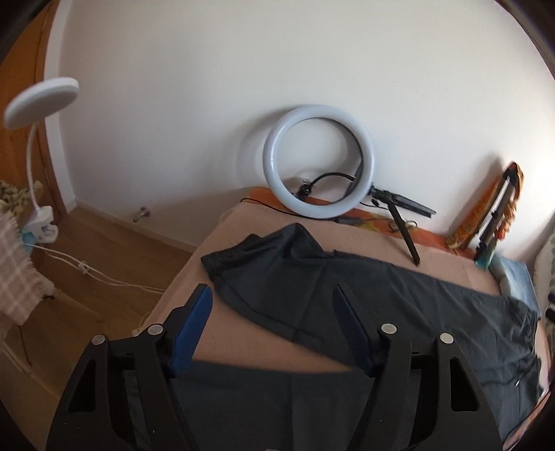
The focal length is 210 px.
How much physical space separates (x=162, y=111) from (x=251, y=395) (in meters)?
0.68

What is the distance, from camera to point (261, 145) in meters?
0.50

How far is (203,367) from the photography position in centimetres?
19.8

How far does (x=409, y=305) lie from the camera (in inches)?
11.29

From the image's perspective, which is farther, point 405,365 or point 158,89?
point 158,89

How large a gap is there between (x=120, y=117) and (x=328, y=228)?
76.4 centimetres

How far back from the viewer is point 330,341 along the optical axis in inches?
9.46

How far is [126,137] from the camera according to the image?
0.57 meters

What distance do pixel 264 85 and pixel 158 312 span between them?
0.49m

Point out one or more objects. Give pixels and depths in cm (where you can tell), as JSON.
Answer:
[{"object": "ring light", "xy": [368, 194]}, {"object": "table", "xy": [243, 333], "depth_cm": 24.8}, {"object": "white lamp", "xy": [41, 94]}]

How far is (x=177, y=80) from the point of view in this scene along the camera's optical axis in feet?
1.41

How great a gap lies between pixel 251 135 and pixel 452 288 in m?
0.59

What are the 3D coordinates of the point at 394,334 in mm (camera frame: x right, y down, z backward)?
(46, 41, -66)

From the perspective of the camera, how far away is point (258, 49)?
1.166 ft

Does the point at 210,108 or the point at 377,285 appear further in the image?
the point at 210,108

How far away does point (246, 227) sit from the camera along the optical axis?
0.42 meters

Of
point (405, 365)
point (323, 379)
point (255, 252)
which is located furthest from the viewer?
point (255, 252)

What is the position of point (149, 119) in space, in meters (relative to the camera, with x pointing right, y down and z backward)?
(-0.387, -0.343, -0.514)
